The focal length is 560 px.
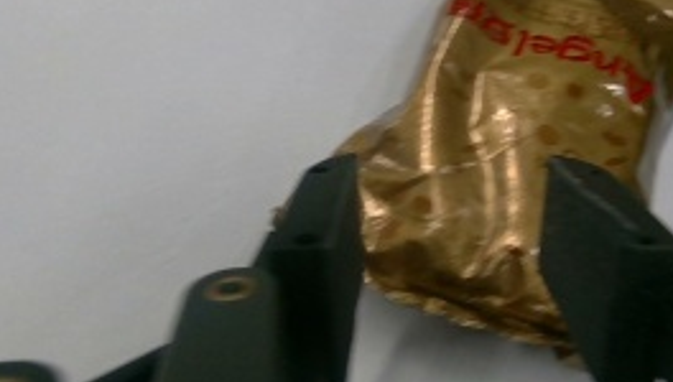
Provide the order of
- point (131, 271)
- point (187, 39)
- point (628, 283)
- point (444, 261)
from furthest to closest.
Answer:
point (187, 39) → point (131, 271) → point (444, 261) → point (628, 283)

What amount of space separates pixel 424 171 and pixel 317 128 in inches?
2.29

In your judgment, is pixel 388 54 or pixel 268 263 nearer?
pixel 268 263

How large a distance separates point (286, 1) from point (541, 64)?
0.114 m

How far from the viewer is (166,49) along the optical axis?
0.216 meters

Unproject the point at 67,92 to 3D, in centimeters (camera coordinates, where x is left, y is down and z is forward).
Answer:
(9.1, -3.4, 20.7)

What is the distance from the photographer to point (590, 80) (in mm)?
151

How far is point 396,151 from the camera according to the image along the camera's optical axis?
14.6cm

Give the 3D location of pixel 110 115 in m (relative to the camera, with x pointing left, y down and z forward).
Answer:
(0.074, -0.025, 0.199)

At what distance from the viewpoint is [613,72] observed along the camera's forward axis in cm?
15.2

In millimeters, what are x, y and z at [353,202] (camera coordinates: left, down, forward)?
(-3, 2, 100)

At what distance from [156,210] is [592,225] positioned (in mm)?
130

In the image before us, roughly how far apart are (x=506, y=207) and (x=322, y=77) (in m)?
0.094

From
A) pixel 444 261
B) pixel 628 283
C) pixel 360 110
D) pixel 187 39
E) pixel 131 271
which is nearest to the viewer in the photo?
pixel 628 283

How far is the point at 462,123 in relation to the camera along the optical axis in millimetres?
147

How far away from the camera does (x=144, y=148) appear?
0.619 feet

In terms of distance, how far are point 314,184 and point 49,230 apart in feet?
0.353

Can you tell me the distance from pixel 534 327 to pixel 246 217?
3.48 inches

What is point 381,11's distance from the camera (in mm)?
221

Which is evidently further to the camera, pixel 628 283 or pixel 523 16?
pixel 523 16

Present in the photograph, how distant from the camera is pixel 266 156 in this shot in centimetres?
18.2

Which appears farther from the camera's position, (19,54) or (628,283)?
(19,54)

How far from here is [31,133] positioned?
0.646ft
